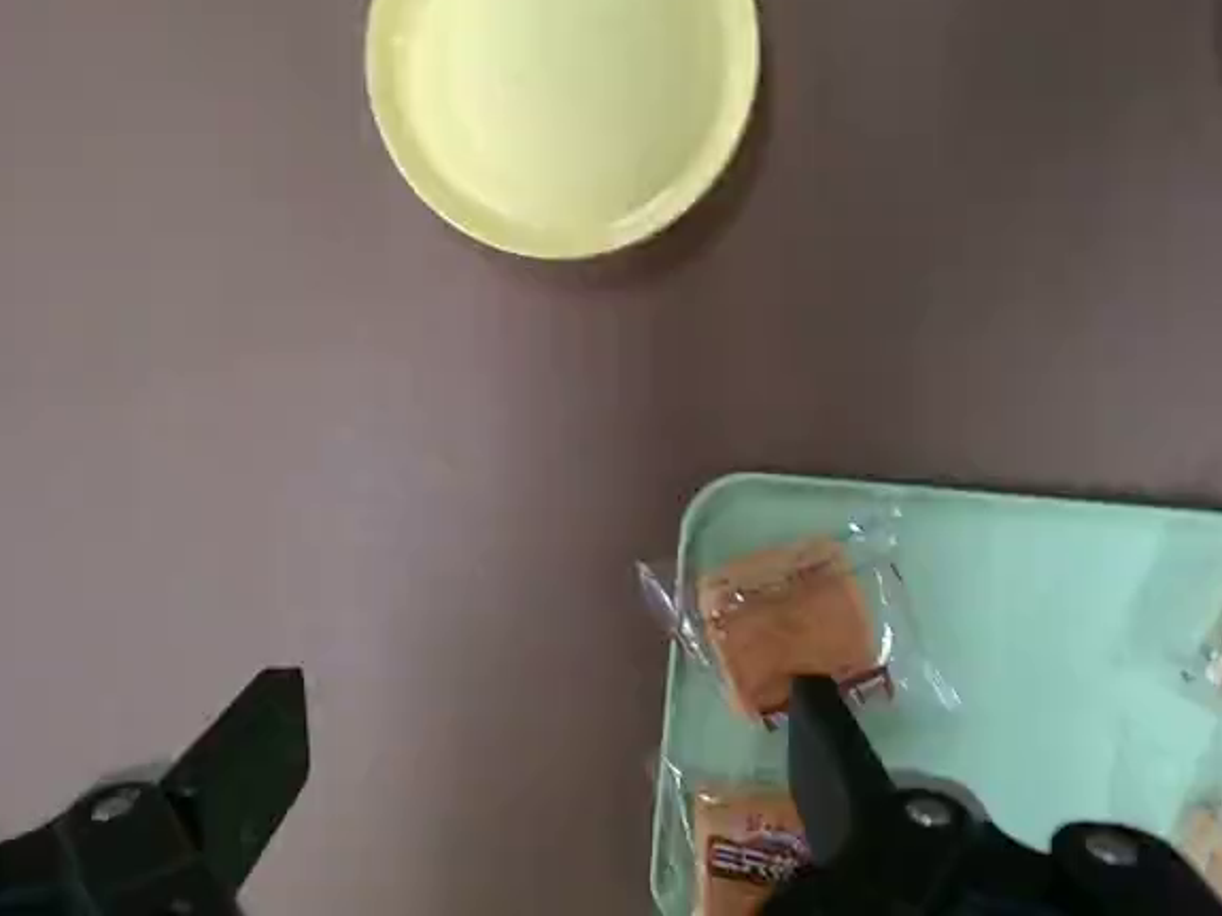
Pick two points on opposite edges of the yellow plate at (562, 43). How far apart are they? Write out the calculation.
True span ≈ 18.6 cm
Edges: (366, 77), (757, 77)
Span in pixels = 757 − 366 = 391 px
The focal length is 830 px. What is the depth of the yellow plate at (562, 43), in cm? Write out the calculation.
Distance from the camera = focal length × true span / span in pixels = 830 × 18.6 / 391 = 39.5 cm
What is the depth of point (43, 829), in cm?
9.8
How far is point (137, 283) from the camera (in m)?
0.445
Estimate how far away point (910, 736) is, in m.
0.437
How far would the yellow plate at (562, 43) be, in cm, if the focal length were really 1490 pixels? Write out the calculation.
Distance from the camera = focal length × true span / span in pixels = 1490 × 18.6 / 391 = 70.9 cm
